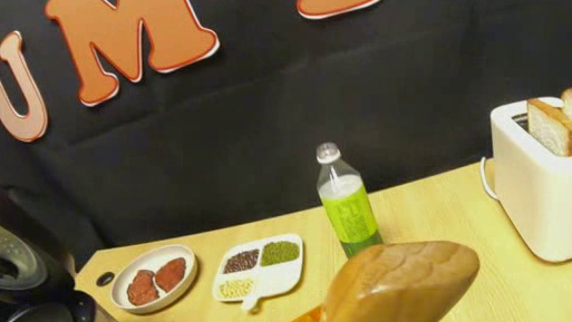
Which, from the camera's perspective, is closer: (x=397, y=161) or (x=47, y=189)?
(x=397, y=161)

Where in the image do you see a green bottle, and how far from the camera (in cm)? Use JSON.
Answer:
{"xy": [347, 204], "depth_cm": 46.1}

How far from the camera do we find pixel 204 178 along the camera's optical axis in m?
0.79

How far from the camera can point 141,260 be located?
735 millimetres

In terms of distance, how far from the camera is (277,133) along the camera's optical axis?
2.366 feet

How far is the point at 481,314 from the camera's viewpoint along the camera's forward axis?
333 millimetres

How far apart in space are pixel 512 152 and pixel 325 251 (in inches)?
13.91

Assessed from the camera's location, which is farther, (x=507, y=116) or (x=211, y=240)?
(x=211, y=240)

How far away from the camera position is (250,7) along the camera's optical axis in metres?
0.61

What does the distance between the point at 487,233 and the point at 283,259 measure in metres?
0.34

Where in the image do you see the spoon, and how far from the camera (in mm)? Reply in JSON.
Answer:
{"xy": [395, 312], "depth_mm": 77}

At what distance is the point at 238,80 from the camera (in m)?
0.68

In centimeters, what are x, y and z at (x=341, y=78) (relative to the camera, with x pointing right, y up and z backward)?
(10.3, 17.8, -65.4)

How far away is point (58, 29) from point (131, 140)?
362 millimetres

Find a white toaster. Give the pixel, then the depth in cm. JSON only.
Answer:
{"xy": [561, 184], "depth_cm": 28.5}

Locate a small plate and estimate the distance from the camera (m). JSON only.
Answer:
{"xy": [154, 279], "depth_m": 0.667}

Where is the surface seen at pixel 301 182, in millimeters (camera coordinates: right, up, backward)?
(33, -52, -764)

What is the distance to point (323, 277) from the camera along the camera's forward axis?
1.716 ft

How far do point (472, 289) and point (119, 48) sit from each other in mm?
803

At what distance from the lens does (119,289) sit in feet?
2.14

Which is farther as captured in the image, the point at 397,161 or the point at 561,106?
the point at 397,161
